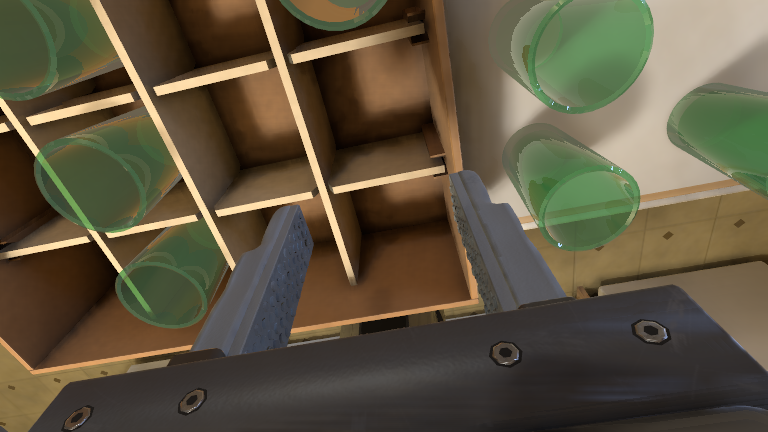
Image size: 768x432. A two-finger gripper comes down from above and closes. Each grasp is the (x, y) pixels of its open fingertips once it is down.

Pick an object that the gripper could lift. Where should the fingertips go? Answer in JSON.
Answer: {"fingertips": [[515, 226], [619, 140]]}

